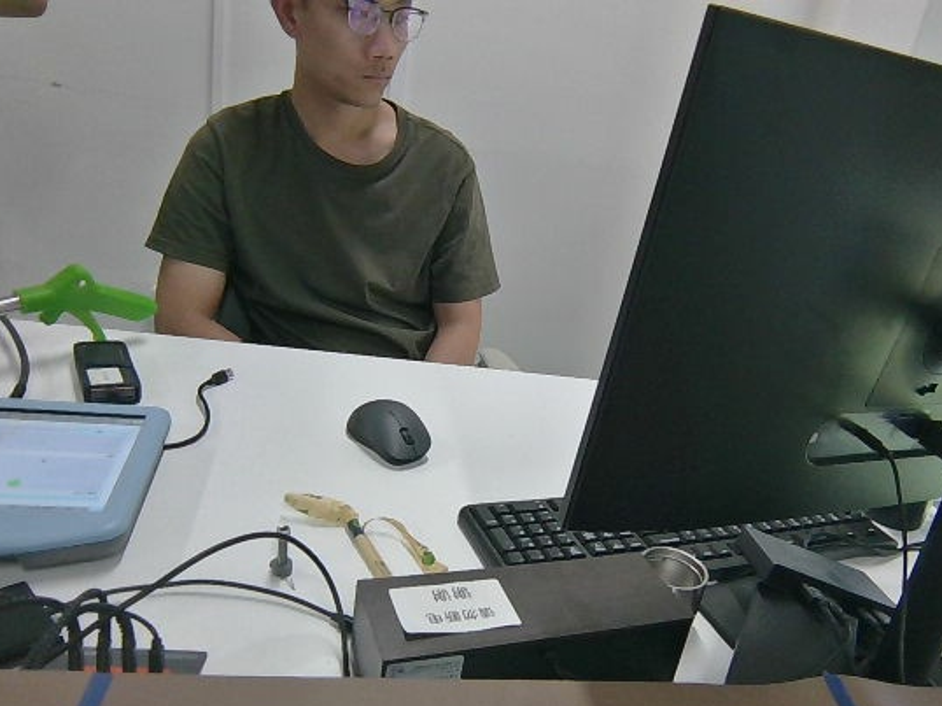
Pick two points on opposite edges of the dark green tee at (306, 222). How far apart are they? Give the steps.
Physical size: about 49.5 cm
Edges: (161, 204), (489, 245)
Apparent size = sqrt((489 - 161)^2 + (245 - 204)^2) = 331 px
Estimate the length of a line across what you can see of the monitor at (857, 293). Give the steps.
Physical size: about 31.2 cm
Edges: (793, 516), (925, 62)
Apparent size = sqrt((925 - 793)^2 + (516 - 62)^2) = 473 px
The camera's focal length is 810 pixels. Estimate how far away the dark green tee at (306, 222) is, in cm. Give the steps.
Depth = focal length * physical size / apparent size = 810 * 49.5 / 331 = 121.1 cm
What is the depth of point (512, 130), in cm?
217.5
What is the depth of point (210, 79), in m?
1.981
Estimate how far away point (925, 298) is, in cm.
53.5
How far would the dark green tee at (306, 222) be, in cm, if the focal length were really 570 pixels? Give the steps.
Depth = focal length * physical size / apparent size = 570 * 49.5 / 331 = 85.2 cm
